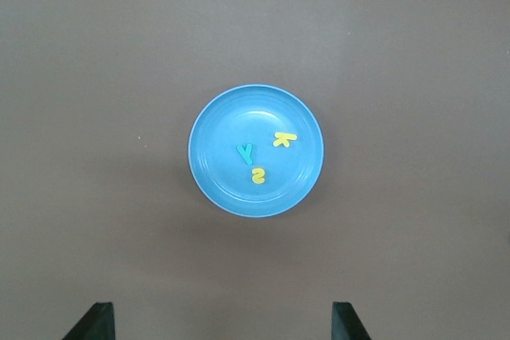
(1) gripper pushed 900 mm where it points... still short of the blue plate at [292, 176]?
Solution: nope
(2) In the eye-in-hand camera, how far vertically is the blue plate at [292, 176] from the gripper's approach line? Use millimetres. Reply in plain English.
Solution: Roughly 18 mm up.
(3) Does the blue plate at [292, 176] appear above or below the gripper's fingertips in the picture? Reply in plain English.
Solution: The blue plate at [292, 176] appears above the gripper's fingertips in the picture.
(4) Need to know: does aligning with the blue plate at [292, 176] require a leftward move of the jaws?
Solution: nope
